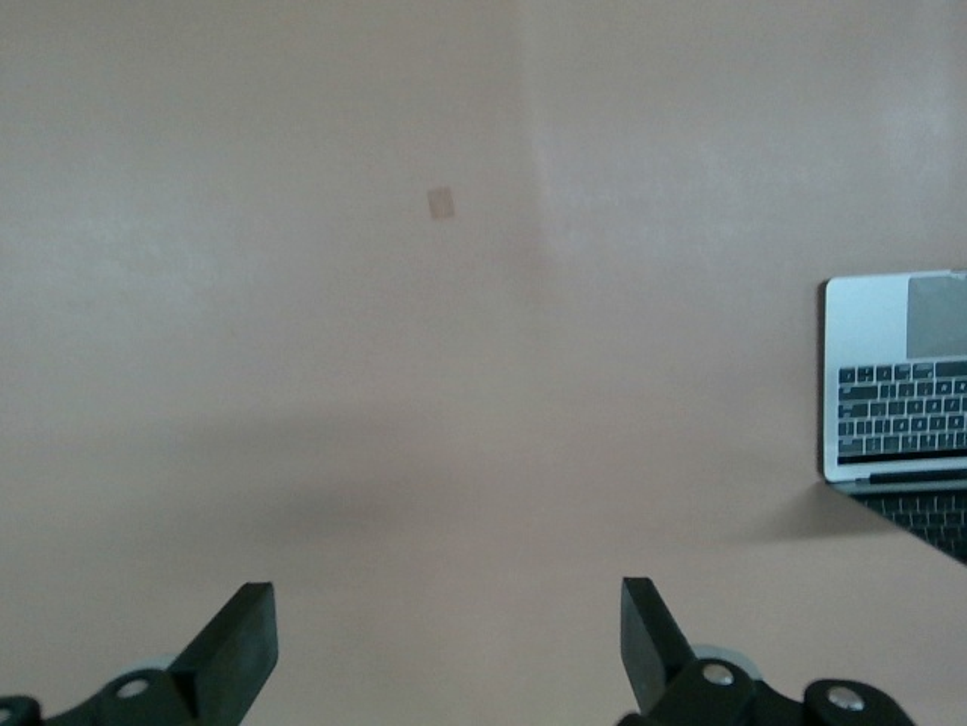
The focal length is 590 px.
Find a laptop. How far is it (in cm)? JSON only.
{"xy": [895, 328], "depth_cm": 58.7}
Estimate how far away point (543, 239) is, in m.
0.583
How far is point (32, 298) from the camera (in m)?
0.594
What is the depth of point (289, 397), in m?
0.605
